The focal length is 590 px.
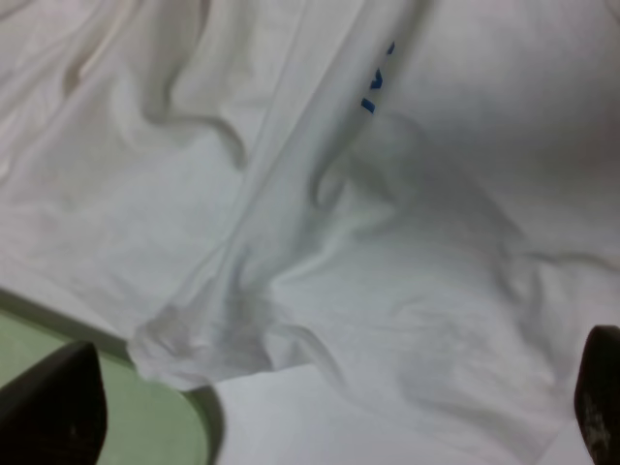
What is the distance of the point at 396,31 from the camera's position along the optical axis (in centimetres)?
26.8

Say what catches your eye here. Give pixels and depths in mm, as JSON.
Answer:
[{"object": "tray", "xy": [146, 430], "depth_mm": 309}, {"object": "white short sleeve", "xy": [292, 243], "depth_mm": 272}]

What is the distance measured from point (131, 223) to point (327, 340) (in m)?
0.117

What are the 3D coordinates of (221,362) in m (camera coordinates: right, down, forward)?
(-0.044, 0.060, 0.278)

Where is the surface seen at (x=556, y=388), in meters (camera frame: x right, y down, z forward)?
(0.110, 0.070, 0.270)

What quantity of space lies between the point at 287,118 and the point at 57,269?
0.147 meters

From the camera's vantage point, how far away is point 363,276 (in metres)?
0.279

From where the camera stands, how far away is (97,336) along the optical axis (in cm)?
31.7

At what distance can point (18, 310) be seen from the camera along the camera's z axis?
1.060ft

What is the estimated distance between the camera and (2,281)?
0.319 m

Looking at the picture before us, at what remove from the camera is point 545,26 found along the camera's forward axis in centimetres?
27.2

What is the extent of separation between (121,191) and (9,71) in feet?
0.277

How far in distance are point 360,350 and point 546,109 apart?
0.142 m

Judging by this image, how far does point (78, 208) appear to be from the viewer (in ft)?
0.989

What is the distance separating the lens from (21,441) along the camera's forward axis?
0.307ft
